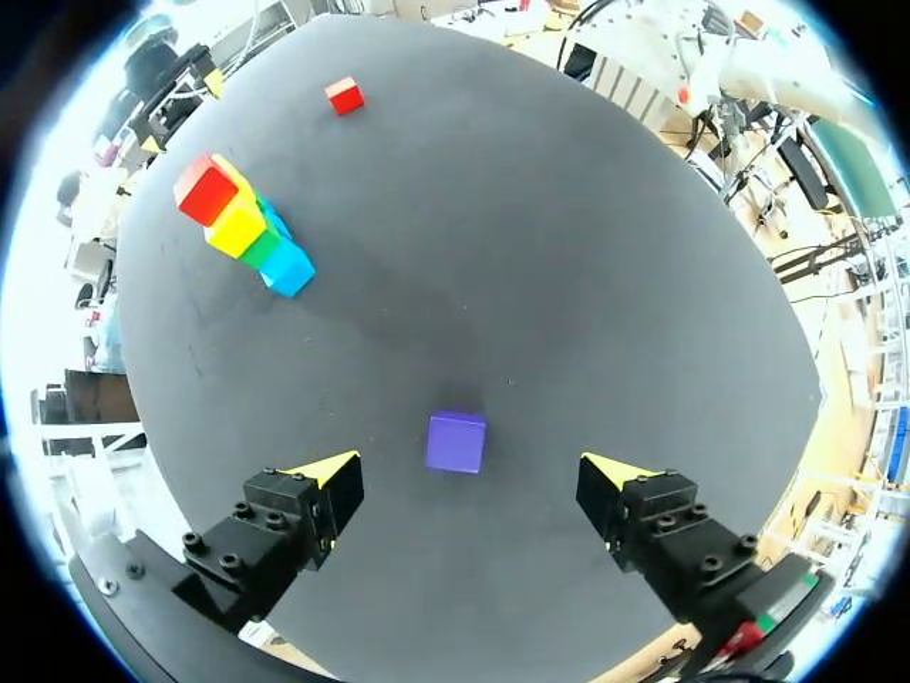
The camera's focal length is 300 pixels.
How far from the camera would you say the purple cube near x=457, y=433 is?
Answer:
About 15.9 cm.
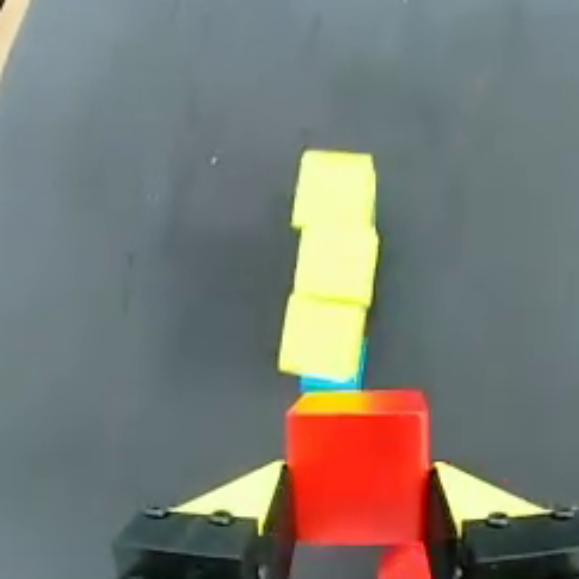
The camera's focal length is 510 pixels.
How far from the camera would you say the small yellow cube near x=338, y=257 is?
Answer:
About 20.8 cm.
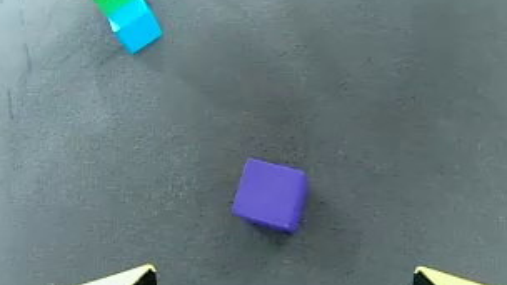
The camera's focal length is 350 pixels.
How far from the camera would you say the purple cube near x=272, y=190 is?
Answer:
About 17.4 cm.
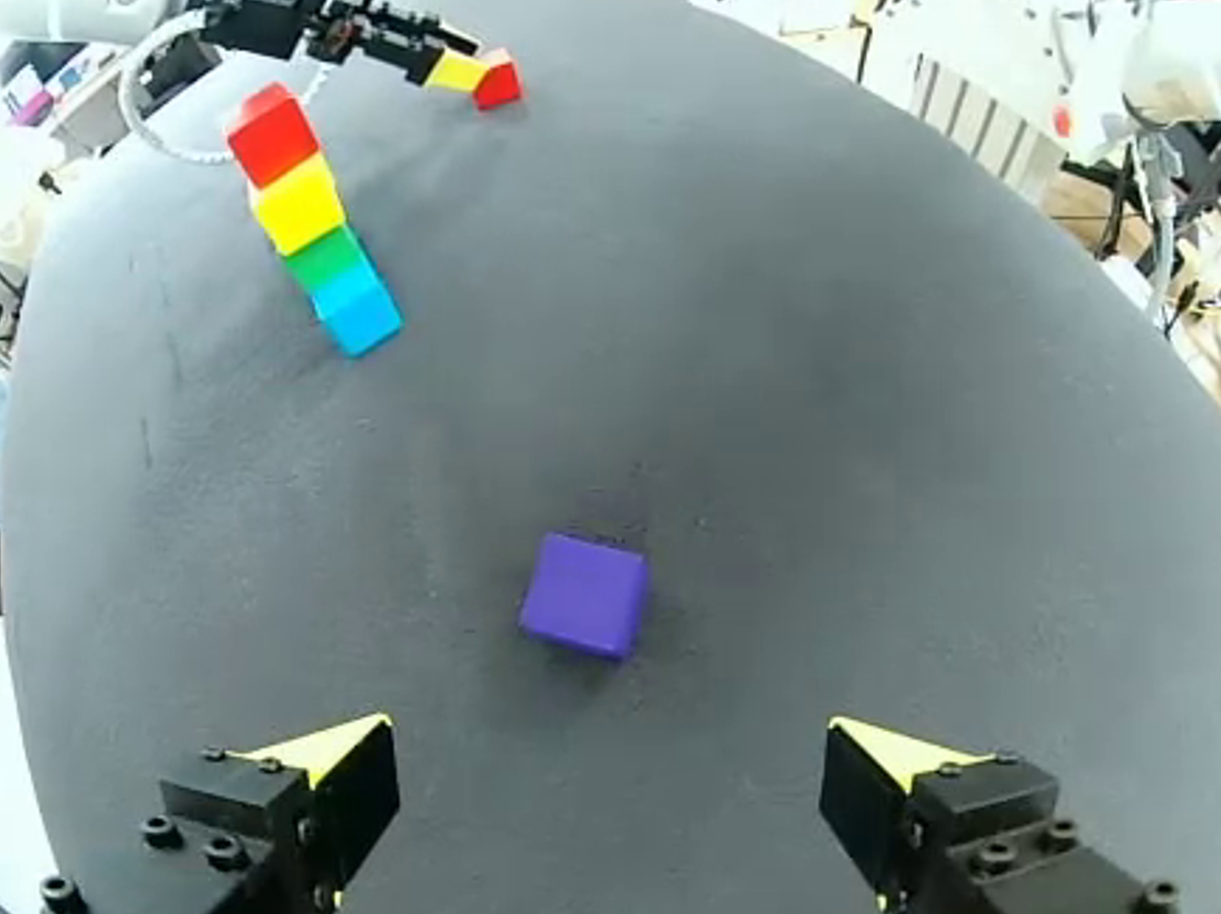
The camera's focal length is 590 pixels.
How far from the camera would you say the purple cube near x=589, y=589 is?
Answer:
About 17.3 cm.
